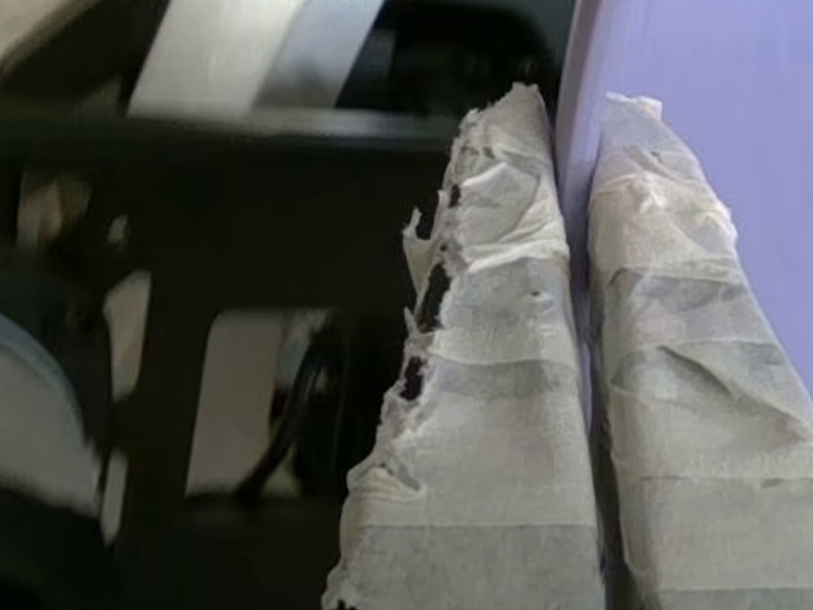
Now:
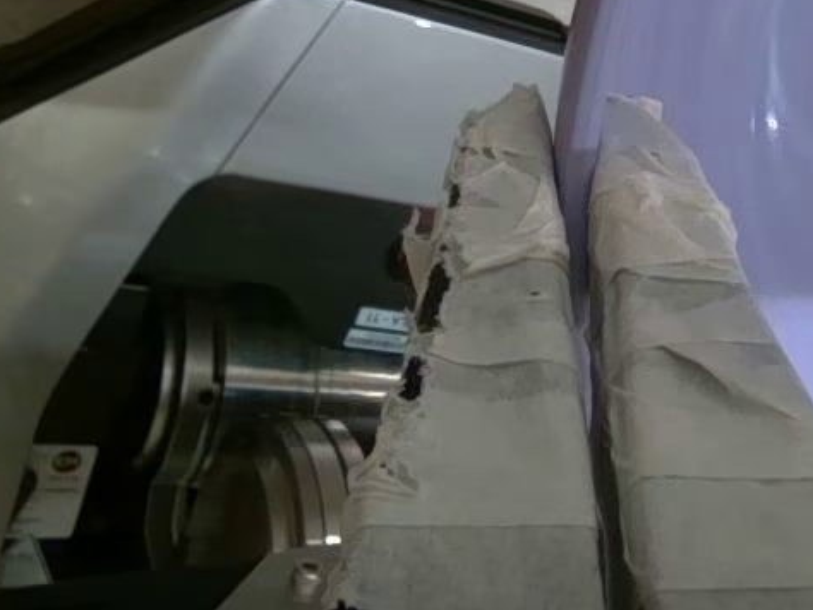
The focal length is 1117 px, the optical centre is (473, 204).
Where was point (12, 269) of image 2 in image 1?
out of view
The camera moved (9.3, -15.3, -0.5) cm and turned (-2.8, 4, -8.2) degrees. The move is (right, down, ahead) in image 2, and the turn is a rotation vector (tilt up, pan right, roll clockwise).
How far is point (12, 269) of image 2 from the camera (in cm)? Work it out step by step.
Same point in image 1: out of view, so can't triangulate
Depth by eye ≈ 46.0 cm
